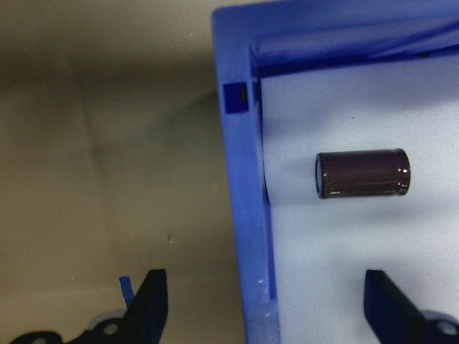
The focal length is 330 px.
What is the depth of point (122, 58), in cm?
24.4
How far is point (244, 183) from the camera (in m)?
0.12
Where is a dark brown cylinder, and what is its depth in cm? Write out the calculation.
Position in the image: (362, 173)
Edge pixels: (361, 151), (363, 196)
Apparent size = sqrt((363 - 361)^2 + (196 - 151)^2) = 45 px
True size ≈ 2.8 cm
Distance = focal length * true size / apparent size = 330 * 2.8 / 45 = 20.5 cm
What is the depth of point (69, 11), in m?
0.24
